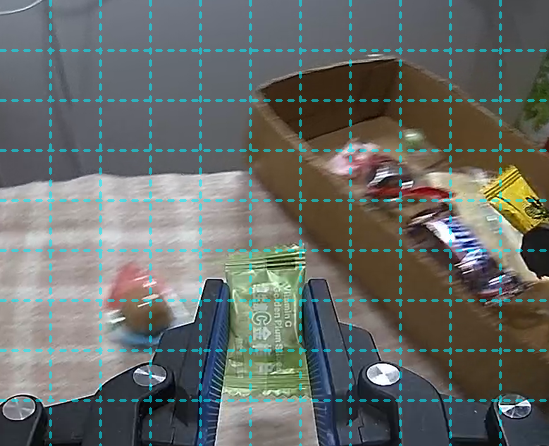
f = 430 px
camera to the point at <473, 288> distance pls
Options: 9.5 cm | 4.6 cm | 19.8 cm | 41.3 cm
19.8 cm
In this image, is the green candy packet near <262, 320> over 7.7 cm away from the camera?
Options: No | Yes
Yes
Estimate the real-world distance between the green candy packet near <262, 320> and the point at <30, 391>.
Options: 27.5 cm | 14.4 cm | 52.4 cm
14.4 cm
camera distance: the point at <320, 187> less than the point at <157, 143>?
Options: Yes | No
Yes
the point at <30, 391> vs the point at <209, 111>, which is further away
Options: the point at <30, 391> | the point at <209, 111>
the point at <209, 111>
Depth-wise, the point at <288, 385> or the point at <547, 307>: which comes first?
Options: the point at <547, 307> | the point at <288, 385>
the point at <288, 385>
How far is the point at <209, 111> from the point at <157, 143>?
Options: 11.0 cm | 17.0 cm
11.0 cm
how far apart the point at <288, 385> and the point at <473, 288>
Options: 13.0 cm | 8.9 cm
13.0 cm
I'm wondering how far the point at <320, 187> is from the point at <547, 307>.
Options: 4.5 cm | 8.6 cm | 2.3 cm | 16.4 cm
16.4 cm
